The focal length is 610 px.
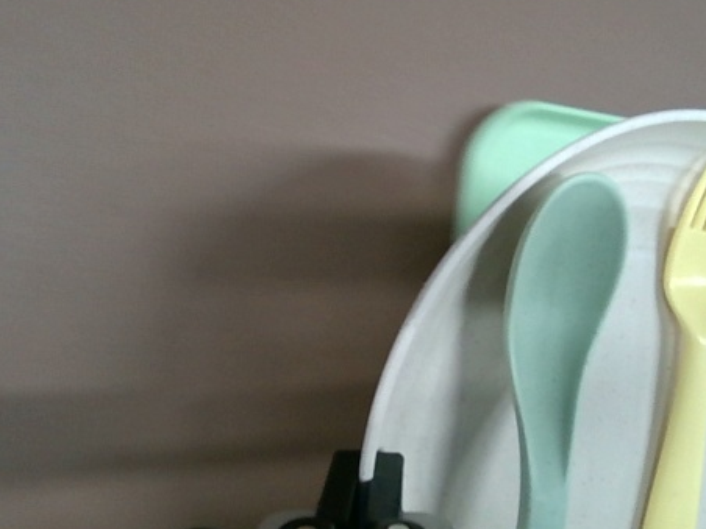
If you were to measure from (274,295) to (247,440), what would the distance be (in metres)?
0.061

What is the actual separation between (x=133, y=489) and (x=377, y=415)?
132 mm

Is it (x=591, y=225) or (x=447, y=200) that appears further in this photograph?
(x=447, y=200)

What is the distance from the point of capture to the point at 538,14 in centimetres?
27.3

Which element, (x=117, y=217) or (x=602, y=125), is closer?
(x=117, y=217)

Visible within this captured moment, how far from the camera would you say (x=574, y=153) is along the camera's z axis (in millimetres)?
161

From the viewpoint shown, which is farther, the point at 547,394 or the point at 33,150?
the point at 33,150

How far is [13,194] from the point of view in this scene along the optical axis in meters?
0.220

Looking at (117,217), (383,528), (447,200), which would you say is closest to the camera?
(383,528)

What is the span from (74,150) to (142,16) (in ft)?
0.178

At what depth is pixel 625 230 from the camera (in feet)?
0.561

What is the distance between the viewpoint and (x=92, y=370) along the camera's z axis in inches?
9.11

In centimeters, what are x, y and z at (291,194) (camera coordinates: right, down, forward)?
(-2.4, -2.8, 24.7)

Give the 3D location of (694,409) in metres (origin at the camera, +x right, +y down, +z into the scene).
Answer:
(0.126, 0.053, 0.210)

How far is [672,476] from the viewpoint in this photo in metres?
0.211

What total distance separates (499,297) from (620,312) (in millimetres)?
57

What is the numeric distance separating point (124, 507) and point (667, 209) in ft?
0.750

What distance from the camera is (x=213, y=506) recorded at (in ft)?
0.813

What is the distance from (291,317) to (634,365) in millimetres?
134

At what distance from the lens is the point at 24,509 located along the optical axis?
22.8cm

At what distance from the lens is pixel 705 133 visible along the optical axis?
0.573ft

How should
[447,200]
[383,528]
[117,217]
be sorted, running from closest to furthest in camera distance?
[383,528]
[117,217]
[447,200]

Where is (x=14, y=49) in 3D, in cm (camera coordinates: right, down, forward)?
(-11.4, -7.3, 21.7)
